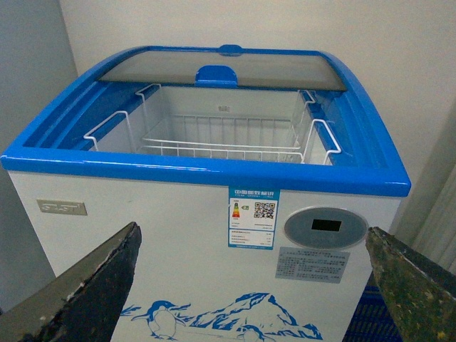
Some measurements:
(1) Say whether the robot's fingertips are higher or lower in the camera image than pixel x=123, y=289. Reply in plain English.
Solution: The robot's fingertips are higher in the camera image.
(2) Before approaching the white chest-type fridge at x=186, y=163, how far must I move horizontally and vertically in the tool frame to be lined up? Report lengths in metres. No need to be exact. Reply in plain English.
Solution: Go 0.06 m left and 0.10 m down.
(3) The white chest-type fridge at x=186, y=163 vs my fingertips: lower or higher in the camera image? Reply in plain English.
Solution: The white chest-type fridge at x=186, y=163 is higher in the camera image.
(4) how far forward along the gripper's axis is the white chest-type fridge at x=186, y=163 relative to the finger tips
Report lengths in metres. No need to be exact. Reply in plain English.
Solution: 0.24 m along the approach axis.
